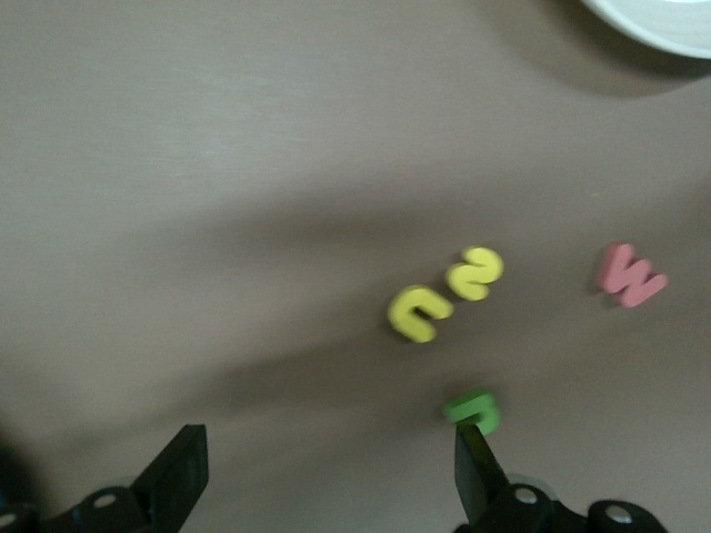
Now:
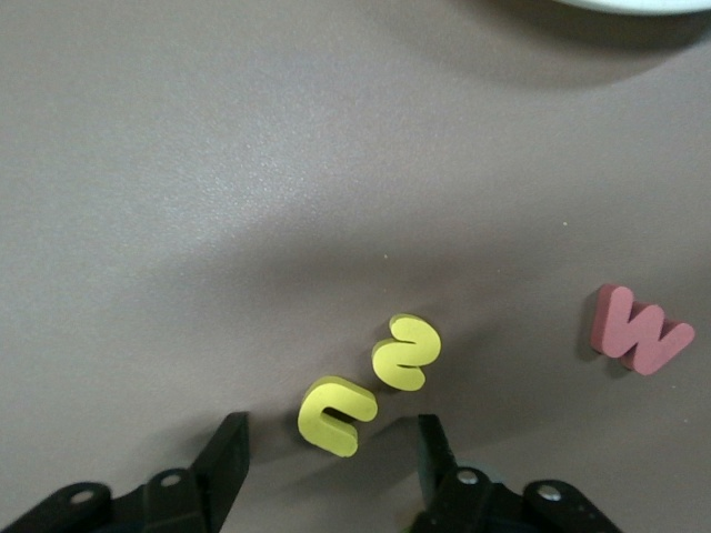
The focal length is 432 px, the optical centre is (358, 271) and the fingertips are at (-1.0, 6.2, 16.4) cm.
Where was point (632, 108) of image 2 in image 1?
[655, 117]
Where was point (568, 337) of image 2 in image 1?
[581, 276]
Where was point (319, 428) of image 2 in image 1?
[405, 321]
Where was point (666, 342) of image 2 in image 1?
[646, 286]
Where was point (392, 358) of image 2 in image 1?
[464, 276]
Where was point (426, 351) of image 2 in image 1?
[490, 273]
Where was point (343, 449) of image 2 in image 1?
[423, 336]
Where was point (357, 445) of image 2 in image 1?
[435, 334]
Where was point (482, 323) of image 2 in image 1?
[528, 259]
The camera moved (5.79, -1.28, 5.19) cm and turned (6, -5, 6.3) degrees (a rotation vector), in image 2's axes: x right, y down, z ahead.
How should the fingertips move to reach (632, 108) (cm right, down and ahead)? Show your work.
Same point in image 1: (655, 117)
Lens distortion: small
Corrected for the turn = (655, 117) rotated by (-6, 5, -6.3) degrees = (684, 124)
Parallax in x = 684 - 632 = 52 px
Pixels from centre = 684 - 358 = 326 px
Depth = (focal length * move right - pixels from centre * move ahead) / parallax = (432 * 5.79 - 326 * 5.19) / 52 = (2501.28 - 1691.94) / 52 = 809.34 / 52 = 15.6 cm
Right of the camera: about 10.0 cm
Down from the camera: about -6.0 cm
Offset = (right, down, depth) - fingertips = (10.0, -6.0, 15.6) - (-1.0, 6.2, 16.4) = (11.0, -12.2, -0.8) cm
Between the fingers? no
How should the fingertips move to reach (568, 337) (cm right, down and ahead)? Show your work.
Same point in image 1: (581, 276)
Lens distortion: small
Corrected for the turn = (581, 276) rotated by (-6, 5, -6.3) degrees = (634, 295)
Parallax in x = 634 - 568 = 66 px
Pixels from centre = 634 - 358 = 276 px
Depth = (focal length * move right - pixels from centre * move ahead) / parallax = (432 * 5.79 - 276 * 5.19) / 66 = (2501.28 - 1432.44) / 66 = 1068.84 / 66 = 16.2 cm
Right of the camera = (x - centre x) * depth / focal length = (568 - 358) * 16.2 / 432 = 7.9 cm
Down from the camera = (y - centre y) * depth / focal length = (337 - 271) * 16.2 / 432 = 2.5 cm
Offset = (right, down, depth) - fingertips = (7.9, 2.5, 16.2) - (-1.0, 6.2, 16.4) = (8.9, -3.7, -0.2) cm
Between the fingers? no
